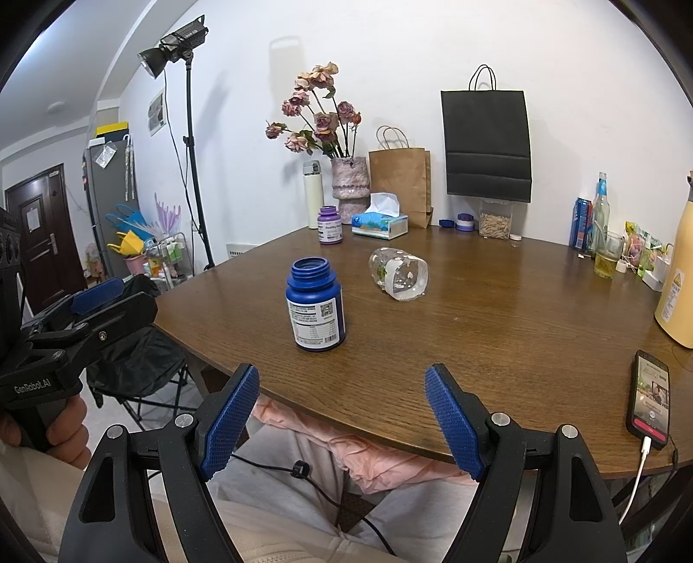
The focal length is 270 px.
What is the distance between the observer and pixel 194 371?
18.37 inches

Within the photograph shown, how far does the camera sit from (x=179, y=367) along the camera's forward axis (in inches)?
34.78

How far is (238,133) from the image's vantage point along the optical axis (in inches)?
43.53

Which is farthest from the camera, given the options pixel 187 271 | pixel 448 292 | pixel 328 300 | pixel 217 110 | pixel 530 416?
pixel 187 271

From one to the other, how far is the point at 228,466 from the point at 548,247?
934 mm

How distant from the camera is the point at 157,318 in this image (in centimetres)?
40.6

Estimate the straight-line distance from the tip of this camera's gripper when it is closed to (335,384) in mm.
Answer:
139

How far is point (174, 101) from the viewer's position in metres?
1.206

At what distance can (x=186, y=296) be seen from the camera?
0.485 meters

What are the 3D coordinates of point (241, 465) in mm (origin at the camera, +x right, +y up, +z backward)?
(-150, -253, -315)

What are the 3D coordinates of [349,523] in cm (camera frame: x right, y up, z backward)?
(1.0, -35.2, -29.6)

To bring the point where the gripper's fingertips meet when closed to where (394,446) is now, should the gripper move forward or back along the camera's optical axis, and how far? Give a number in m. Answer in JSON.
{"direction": "forward", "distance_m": 0.065}

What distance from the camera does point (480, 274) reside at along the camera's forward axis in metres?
0.468

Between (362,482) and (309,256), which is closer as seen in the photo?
(362,482)

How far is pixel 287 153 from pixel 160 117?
1.399m

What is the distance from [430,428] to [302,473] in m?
0.223

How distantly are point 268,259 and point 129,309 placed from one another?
1.746 feet

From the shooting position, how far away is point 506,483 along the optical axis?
0.146 feet

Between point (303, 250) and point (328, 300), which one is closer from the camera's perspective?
point (328, 300)

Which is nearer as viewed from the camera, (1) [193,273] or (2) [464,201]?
(2) [464,201]

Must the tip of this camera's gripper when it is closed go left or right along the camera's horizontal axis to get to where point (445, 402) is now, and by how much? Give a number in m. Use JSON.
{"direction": "right", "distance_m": 0.037}

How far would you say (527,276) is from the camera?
1.464 ft

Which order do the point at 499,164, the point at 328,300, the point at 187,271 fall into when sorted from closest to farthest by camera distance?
the point at 328,300, the point at 499,164, the point at 187,271

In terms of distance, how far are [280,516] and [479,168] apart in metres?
0.850

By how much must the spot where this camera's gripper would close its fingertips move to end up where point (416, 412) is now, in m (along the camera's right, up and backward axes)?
(0.065, -0.069, -0.087)

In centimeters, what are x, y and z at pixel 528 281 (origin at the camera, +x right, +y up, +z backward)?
(35.9, 2.5, -42.4)

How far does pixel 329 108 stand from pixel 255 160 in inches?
18.96
